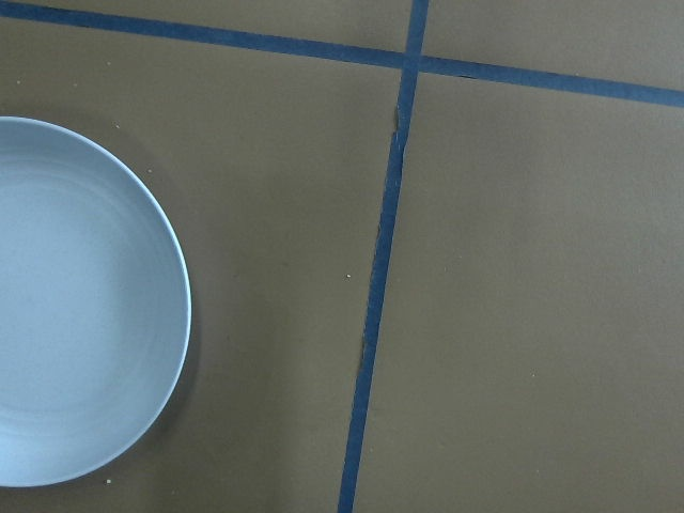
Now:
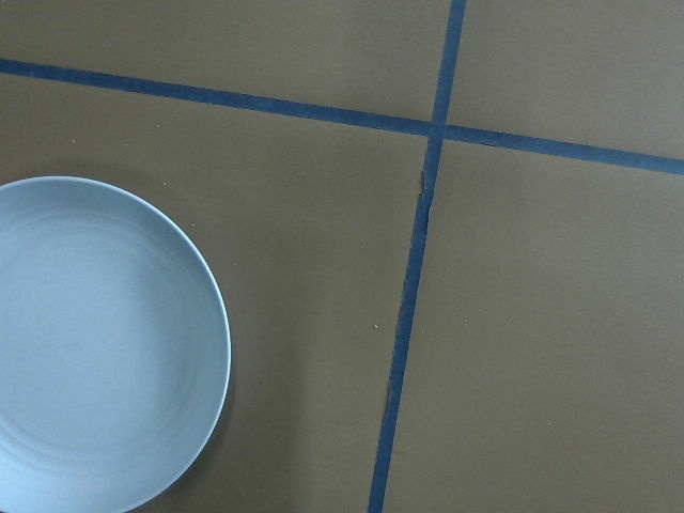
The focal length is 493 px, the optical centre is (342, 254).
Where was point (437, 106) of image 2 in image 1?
[411, 35]
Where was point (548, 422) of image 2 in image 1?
[533, 374]
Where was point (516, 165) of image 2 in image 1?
[498, 98]
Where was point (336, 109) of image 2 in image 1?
[301, 41]
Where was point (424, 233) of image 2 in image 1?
[399, 175]
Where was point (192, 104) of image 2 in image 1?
[145, 38]
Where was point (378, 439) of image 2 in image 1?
[354, 395]
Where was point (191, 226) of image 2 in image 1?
[148, 171]
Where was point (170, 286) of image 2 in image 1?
[127, 237]
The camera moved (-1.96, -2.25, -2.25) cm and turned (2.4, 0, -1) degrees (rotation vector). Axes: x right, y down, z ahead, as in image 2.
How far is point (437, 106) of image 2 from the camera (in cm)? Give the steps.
Same point in image 1: (411, 35)
Lens distortion: small
Corrected for the turn = (411, 35) rotated by (-2.4, 0, 1) degrees = (413, 60)
Shift in y = 60 - 106 = -46 px
Pixels from centre = 60 - 254 = -194 px
Depth = (focal length * move down - pixels from centre * move ahead) / shift = (493 * (-2.25) - (-194) * (-2.25)) / (-46) = (-1109.25 - 436.5) / (-46) = -1545.75 / (-46) = 33.6 cm
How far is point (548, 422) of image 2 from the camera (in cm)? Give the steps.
Same point in image 1: (533, 374)
Lens distortion: small
Corrected for the turn = (533, 374) rotated by (-2.4, 0, 1) degrees = (533, 399)
Shift in y = 399 - 422 = -23 px
Pixels from centre = 399 - 254 = 145 px
Depth = (focal length * move down - pixels from centre * move ahead) / shift = (493 * (-2.25) - 145 * (-2.25)) / (-23) = (-1109.25 - (-326.25)) / (-23) = -783 / (-23) = 34.0 cm
